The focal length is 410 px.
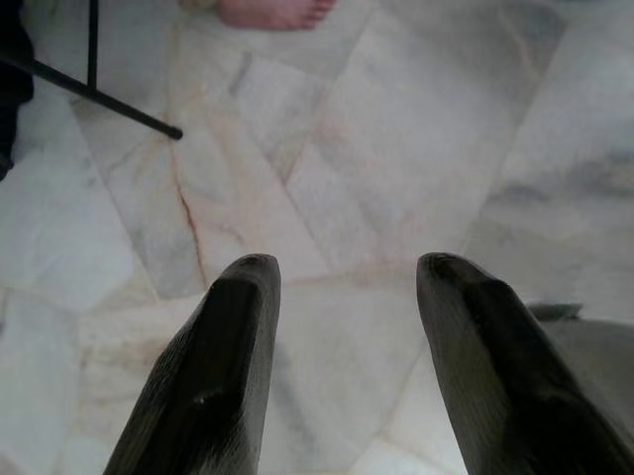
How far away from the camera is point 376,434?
0.614 m

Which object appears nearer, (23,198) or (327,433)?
(327,433)

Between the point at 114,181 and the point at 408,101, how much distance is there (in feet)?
1.985

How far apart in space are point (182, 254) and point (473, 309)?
749 mm

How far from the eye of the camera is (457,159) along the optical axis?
667 mm

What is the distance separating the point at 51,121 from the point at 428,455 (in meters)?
0.993

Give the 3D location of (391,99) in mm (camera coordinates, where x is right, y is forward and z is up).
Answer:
(128, 716, 245)

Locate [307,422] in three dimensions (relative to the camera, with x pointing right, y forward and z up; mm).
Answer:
(-19, 637, -292)

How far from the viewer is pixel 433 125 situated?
689mm

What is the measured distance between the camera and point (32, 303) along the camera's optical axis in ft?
2.759

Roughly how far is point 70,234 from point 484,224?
0.805 meters

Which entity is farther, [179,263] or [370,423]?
[179,263]

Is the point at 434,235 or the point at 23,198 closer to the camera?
the point at 434,235

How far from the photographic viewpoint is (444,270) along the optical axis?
0.282 feet

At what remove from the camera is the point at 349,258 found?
2.204 feet

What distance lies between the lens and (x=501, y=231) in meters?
0.631

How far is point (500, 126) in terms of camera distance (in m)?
0.665

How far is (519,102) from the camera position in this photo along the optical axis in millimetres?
669

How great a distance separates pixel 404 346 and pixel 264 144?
1.419ft

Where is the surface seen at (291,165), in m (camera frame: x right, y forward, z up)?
(-0.050, 0.729, 0.130)

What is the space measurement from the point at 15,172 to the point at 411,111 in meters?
0.850
